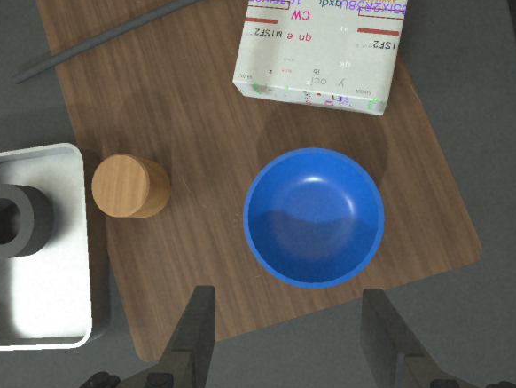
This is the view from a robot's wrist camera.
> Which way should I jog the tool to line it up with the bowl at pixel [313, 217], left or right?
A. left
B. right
B. right
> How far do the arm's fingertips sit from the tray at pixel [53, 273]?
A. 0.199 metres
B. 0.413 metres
A. 0.199 metres
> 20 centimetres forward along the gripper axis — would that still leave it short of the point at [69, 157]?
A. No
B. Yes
A. No
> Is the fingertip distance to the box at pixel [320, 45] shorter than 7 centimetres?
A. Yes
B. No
B. No
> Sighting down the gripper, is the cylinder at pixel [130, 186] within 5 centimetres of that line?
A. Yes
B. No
B. No
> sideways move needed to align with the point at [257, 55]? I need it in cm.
1.4 centimetres to the left
